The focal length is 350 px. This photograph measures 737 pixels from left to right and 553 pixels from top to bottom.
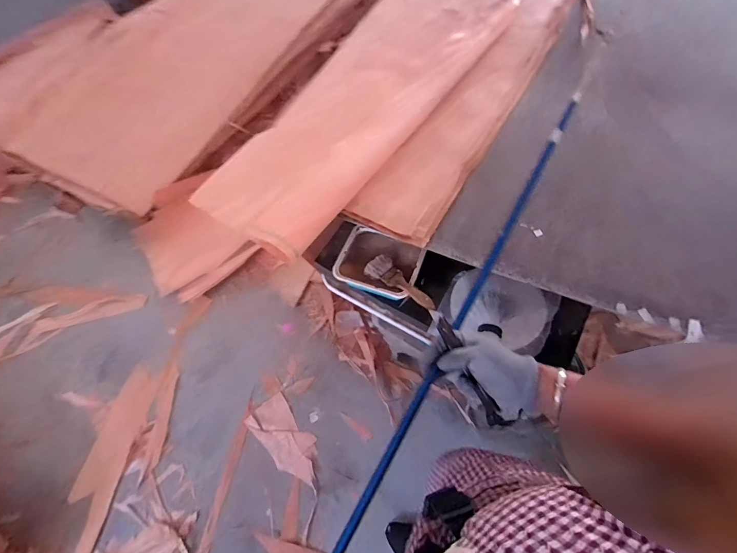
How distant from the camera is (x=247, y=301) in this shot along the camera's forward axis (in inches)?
62.00

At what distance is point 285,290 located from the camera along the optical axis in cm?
156.9

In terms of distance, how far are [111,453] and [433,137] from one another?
1591mm

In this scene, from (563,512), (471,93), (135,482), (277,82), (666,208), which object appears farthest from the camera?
(277,82)

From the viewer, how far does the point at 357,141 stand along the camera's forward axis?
0.806m

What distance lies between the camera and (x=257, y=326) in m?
1.528

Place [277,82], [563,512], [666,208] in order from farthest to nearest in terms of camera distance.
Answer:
[277,82]
[666,208]
[563,512]

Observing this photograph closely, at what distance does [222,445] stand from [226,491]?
0.150 metres

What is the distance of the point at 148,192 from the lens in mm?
1603

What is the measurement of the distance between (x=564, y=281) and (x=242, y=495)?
1225mm

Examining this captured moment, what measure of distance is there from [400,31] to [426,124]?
42.8 centimetres

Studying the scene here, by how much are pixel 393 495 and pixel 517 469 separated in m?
0.792

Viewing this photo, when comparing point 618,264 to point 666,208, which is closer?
point 618,264

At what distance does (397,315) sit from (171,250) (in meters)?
1.275

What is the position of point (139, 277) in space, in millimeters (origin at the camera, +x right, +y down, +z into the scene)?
(-1215, 5, 1812)

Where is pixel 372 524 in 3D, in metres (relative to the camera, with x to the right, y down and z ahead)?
(0.012, 0.791, 1.115)

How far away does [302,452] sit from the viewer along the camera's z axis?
48.82 inches

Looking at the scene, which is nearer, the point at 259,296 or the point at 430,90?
the point at 430,90

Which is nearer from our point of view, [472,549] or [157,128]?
[472,549]

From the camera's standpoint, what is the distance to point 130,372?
1451mm

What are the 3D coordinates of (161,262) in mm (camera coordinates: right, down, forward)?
(-953, -64, 1572)

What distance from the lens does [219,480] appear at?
1.232m

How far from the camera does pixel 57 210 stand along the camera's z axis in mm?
1934
